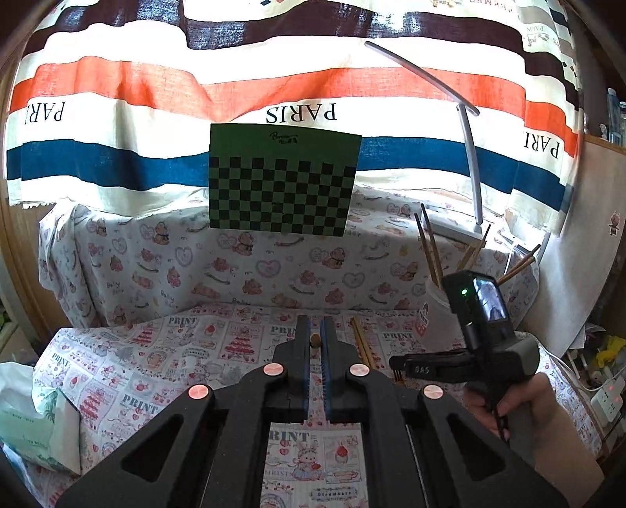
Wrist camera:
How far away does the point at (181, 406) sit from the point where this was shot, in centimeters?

5.5 cm

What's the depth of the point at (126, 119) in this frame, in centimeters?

21.5 cm

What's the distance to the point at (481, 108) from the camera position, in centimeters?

27.0 cm

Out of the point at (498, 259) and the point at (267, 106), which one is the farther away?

the point at (498, 259)

